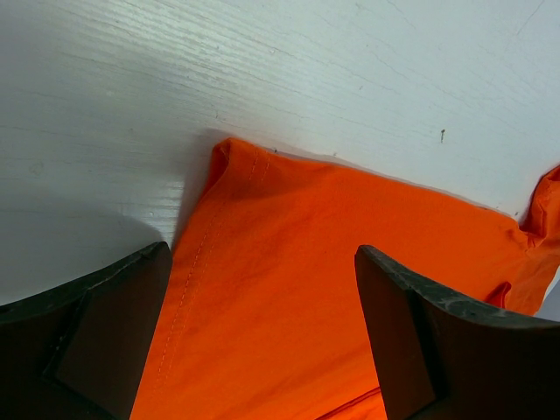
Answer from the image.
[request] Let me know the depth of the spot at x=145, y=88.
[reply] about 11.7 centimetres
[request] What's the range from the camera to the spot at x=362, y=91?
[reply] about 16.7 centimetres
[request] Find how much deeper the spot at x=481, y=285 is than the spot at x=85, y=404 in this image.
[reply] about 31.2 centimetres
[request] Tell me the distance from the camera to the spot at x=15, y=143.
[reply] about 10.5 centimetres
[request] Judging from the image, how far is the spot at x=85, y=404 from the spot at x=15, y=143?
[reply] about 8.0 centimetres
